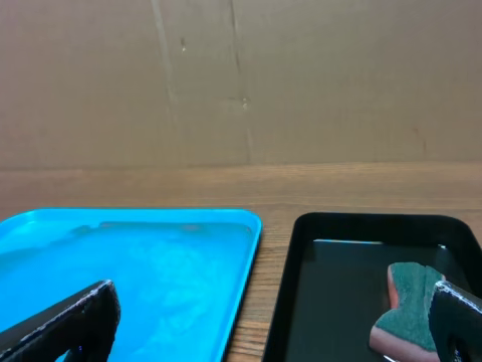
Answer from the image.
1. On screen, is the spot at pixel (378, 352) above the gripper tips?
no
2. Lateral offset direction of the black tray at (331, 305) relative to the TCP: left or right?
right
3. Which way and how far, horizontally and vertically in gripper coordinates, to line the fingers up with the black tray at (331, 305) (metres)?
0.056 m to the right, 0.168 m down
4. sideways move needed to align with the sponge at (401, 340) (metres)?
0.098 m to the right
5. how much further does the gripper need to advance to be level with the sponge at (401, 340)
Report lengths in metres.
roughly 0.103 m
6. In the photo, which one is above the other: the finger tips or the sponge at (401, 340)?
the finger tips
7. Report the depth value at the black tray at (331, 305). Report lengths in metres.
roughly 0.312 m
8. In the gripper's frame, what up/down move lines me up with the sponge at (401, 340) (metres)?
0.143 m down
